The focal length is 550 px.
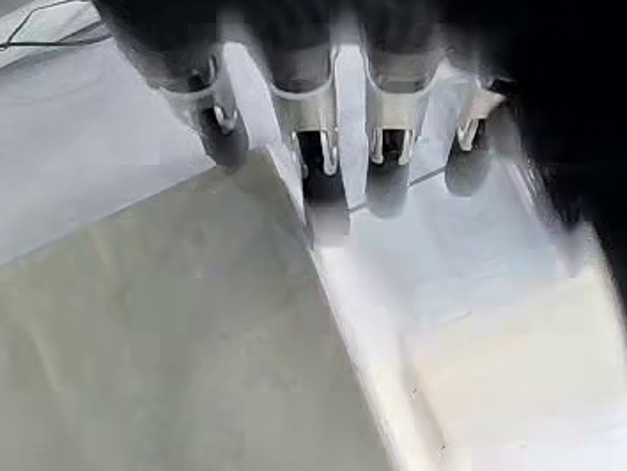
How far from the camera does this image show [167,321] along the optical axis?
12.6 cm

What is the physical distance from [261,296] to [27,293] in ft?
0.19

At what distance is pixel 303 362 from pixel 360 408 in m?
0.01

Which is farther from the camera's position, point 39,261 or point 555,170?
point 39,261

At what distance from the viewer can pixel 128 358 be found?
0.12 meters

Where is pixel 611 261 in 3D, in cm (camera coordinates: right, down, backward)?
(4.0, 0.3, -7.0)

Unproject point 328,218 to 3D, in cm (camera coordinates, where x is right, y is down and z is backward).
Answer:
(0.4, -0.4, -12.4)

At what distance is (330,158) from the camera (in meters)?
0.12

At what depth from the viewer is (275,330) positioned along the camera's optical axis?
0.12 m

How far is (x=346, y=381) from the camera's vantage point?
0.366ft

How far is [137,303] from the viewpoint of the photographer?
128 mm

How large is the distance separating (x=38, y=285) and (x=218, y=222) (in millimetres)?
45

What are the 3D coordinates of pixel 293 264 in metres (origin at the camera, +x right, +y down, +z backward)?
(-0.004, 0.007, -0.123)

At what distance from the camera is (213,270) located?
127 millimetres

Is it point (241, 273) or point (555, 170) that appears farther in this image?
point (241, 273)

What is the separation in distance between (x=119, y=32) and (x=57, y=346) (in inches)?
3.40

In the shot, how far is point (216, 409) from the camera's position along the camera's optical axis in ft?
0.38

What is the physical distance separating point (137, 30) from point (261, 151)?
0.07 metres

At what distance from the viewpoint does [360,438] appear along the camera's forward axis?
10.7 cm

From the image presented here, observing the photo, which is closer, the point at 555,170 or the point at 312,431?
the point at 555,170

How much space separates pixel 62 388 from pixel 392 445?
0.07 metres
